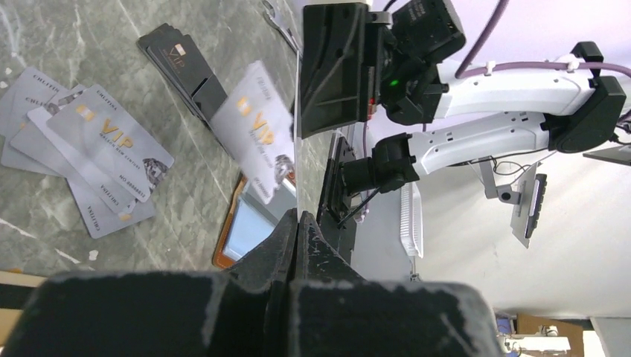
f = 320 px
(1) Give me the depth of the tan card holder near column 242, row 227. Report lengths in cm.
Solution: 34.5 cm.
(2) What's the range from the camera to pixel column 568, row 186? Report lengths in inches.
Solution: 46.0 in.
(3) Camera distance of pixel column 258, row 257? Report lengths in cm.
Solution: 9.0 cm.
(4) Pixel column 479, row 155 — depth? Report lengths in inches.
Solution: 19.6 in.
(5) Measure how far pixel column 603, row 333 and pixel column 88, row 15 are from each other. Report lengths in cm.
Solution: 294.2 cm.
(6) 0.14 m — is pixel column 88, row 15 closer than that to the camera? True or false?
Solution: False.
